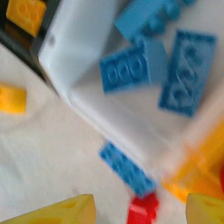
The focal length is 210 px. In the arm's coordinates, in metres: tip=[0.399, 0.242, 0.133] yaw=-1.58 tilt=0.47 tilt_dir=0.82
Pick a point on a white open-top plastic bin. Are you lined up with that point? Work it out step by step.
White open-top plastic bin: pixel (92, 47)
Going straight down, the gripper lands at: (161, 174)
Error right in the picture: about -0.067 m
Error up in the picture: about 0.088 m
Picture right, in the arm's axes = (cos(yaw), sin(yaw)) = (cos(-1.58), sin(-1.58)) = (-0.009, -1.000)
Picture up, in the arm's axes = (-sin(yaw), cos(yaw)) = (1.000, -0.009)
Move = error right * picture right + error up * picture up = -0.067 * (-0.009, -1.000) + 0.088 * (1.000, -0.009) = (0.089, 0.066) m
New position = tip + move = (0.399, 0.242) + (0.089, 0.066) = (0.488, 0.308) m
Length of the move = sqrt(0.089^2 + 0.066^2) = 0.111 m
Lined up (within 0.02 m)? 0.111 >= 0.02, so no
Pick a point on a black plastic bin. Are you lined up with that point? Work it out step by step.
Black plastic bin: pixel (42, 36)
Going straight down, the gripper lands at: (161, 174)
Error right in the picture: about -0.083 m
Error up in the picture: about 0.090 m
Picture right, in the arm's axes = (cos(yaw), sin(yaw)) = (cos(-1.58), sin(-1.58)) = (-0.009, -1.000)
Picture up, in the arm's axes = (-sin(yaw), cos(yaw)) = (1.000, -0.009)
Move = error right * picture right + error up * picture up = -0.083 * (-0.009, -1.000) + 0.090 * (1.000, -0.009) = (0.091, 0.082) m
New position = tip + move = (0.399, 0.242) + (0.091, 0.082) = (0.490, 0.324) m
Length of the move = sqrt(0.091^2 + 0.082^2) = 0.122 m
Lined up (within 0.02 m)? 0.122 >= 0.02, so no
